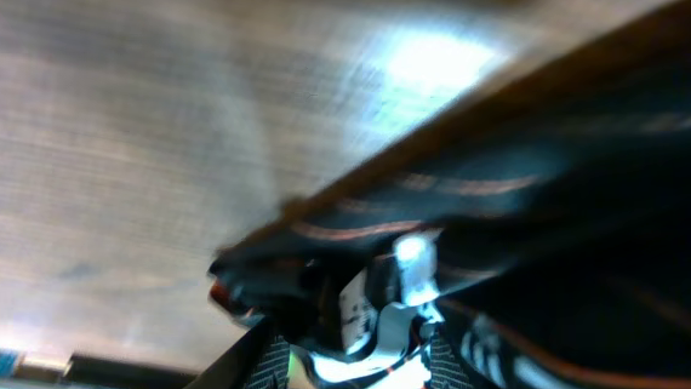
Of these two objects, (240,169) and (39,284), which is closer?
(240,169)

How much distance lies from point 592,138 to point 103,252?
0.124 m

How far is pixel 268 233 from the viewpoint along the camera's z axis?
9.0 cm

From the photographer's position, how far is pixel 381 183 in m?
0.067

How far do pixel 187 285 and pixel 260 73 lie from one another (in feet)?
0.318

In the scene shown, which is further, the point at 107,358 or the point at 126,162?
the point at 107,358

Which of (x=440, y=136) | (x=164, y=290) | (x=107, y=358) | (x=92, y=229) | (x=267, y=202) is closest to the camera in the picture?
(x=440, y=136)

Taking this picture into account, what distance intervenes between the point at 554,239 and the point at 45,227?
0.123 meters

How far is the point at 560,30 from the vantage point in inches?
1.58

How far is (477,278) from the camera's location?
2.97 inches

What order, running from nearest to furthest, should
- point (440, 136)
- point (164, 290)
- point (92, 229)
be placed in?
point (440, 136) < point (92, 229) < point (164, 290)

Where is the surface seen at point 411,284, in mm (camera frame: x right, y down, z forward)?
(14, 19, 82)

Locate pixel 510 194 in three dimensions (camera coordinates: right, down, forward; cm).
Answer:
(2.7, 0.0, 6.3)

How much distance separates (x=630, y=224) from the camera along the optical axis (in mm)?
62

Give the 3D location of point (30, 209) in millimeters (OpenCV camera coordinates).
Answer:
(-77, 4, 99)

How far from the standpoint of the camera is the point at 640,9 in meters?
0.037

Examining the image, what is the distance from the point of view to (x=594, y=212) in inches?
2.43

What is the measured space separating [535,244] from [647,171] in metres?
0.022

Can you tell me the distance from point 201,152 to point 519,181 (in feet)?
0.173

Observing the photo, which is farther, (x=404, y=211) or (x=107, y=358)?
(x=107, y=358)

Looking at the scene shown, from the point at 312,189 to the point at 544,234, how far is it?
42 millimetres

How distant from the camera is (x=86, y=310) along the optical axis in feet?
0.593

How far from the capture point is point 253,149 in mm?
65
